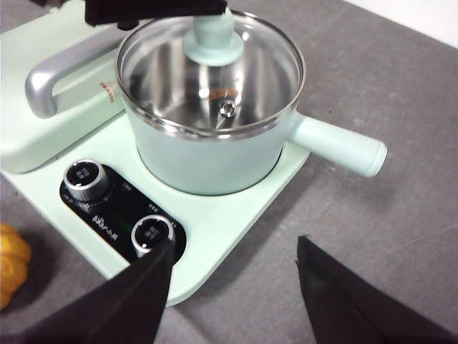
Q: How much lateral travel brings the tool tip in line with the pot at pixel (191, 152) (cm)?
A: left 3.4 cm
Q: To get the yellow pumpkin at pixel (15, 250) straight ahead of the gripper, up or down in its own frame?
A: down
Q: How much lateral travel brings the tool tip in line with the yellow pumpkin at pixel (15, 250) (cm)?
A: left 18.9 cm
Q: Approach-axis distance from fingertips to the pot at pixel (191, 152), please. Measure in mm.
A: approx. 134 mm
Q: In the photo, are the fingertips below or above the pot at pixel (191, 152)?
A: below
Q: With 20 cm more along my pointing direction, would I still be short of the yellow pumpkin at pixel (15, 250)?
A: no
